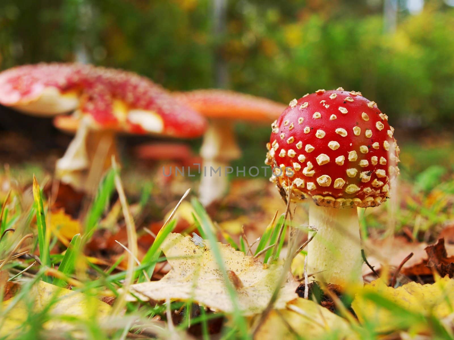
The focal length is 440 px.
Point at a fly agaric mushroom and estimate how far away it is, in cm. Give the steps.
Pixel: (334, 172)
Opposite edges: (330, 91), (340, 284)
Size in the image = sqrt((340 - 330)**2 + (284 - 91)**2) = 193 px
Physical size ~ 8.4 cm
Depth = focal length * physical size / size in the image = 440 * 8.4 / 193 = 19.2 cm
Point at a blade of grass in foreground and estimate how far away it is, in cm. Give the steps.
Pixel: (42, 227)
Opposite edges: (33, 175), (48, 282)
Size in the image = sqrt((48 - 33)**2 + (282 - 175)**2) = 108 px
Physical size ~ 4.5 cm
Depth = focal length * physical size / size in the image = 440 * 4.5 / 108 = 18.3 cm
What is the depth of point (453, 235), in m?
0.249
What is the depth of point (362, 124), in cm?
18.7
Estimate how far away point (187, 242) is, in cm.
17.6
